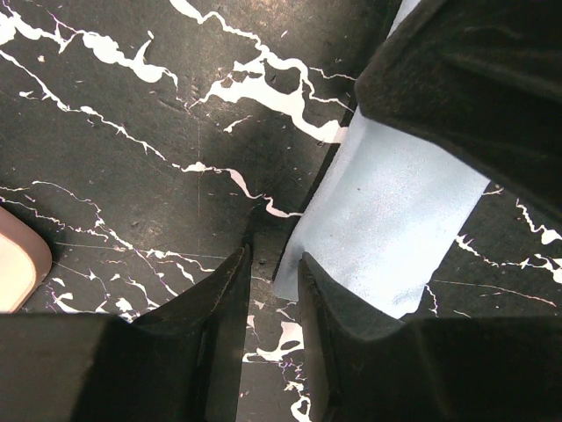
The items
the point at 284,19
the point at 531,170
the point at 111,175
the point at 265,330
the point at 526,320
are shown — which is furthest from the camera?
the point at 265,330

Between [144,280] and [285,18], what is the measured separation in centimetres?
12.2

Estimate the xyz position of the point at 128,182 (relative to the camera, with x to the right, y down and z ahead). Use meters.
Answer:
(-0.059, -0.012, 0.139)

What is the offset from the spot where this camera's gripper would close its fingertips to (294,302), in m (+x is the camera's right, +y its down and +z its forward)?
(0.011, 0.023, 0.012)

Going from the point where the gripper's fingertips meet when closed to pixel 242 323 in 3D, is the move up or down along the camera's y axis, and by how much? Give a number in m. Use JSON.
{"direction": "down", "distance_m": 0.020}

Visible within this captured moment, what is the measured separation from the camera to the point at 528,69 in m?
0.061

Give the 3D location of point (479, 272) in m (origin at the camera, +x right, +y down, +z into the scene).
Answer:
(0.093, 0.027, 0.155)

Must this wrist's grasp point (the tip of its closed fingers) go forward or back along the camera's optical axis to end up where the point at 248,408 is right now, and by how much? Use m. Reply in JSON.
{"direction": "forward", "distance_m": 0.040}

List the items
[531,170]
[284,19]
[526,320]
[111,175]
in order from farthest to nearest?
[111,175], [284,19], [531,170], [526,320]

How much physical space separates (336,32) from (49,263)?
149 millimetres

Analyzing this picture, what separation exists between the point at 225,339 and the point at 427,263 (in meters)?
0.103

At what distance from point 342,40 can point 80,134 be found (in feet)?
0.338

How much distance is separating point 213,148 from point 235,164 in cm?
1.1

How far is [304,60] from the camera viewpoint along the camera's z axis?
0.121 m

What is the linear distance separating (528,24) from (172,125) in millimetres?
109

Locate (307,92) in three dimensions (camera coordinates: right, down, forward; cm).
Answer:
(1.2, -4.4, 12.6)

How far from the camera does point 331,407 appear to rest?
6.6cm

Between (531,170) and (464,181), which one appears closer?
(531,170)

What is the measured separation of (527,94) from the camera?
2.52 inches

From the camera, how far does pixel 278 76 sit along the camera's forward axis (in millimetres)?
123

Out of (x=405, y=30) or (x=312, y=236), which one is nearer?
(x=405, y=30)

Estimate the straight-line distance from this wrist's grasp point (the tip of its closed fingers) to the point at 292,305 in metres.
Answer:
0.029

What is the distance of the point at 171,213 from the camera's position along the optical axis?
0.144 metres

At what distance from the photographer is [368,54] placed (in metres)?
0.121

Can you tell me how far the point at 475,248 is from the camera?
0.493 feet

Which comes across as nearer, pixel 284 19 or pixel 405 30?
pixel 405 30

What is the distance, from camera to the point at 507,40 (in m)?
0.063
